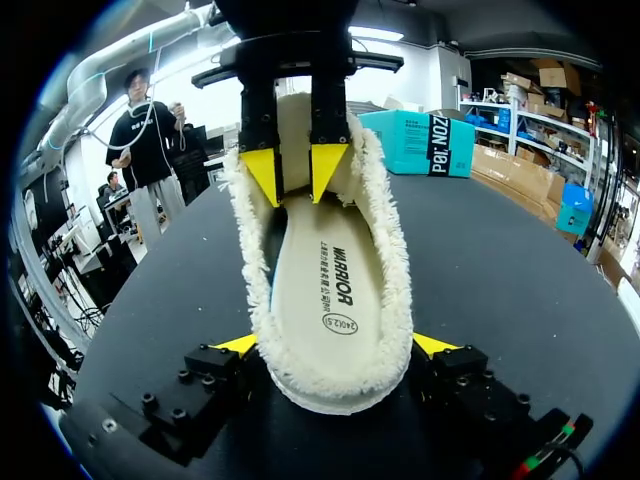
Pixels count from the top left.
The distance from the camera to point (381, 103) exceeds that to point (459, 325) by 2.29 m.
The camera sees point (260, 176) at a depth of 0.11 m.
Between point (310, 404) and point (459, 241), the one that lies farther from the camera is point (459, 241).
